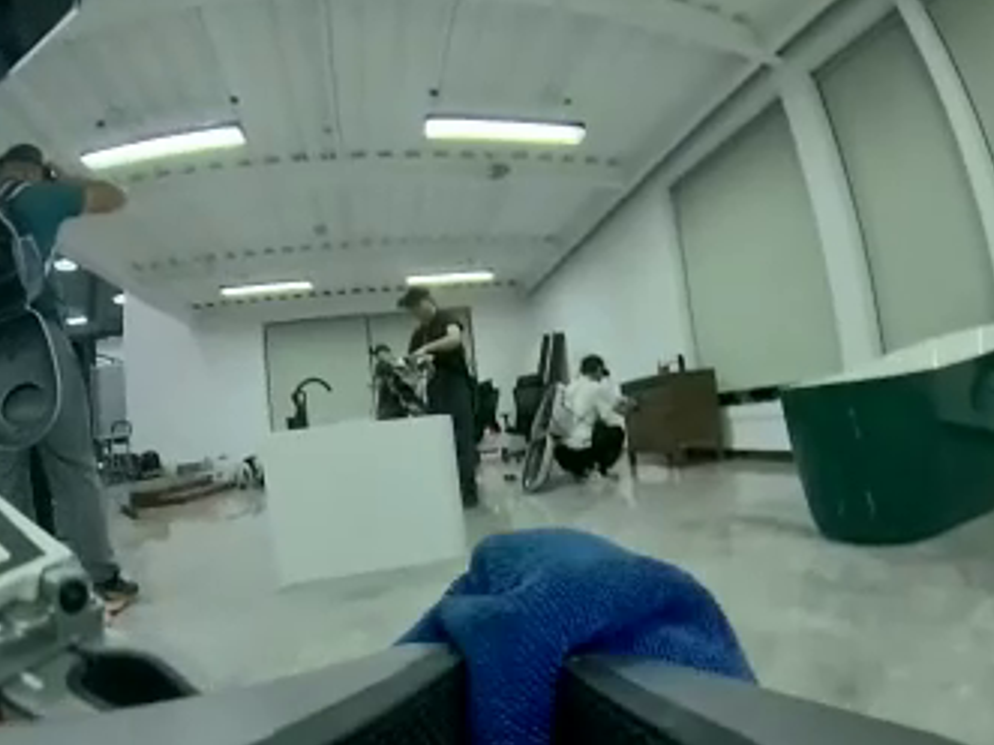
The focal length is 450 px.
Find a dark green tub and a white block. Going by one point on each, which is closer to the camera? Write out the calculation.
Dark green tub: pixel (920, 437), depth ≈ 102.7 cm
White block: pixel (367, 497), depth ≈ 165.2 cm
Compare the depths: 102.7 < 165.2
Closer: dark green tub
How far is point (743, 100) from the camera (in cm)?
277.0
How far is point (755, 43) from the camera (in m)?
2.216
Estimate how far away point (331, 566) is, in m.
1.600
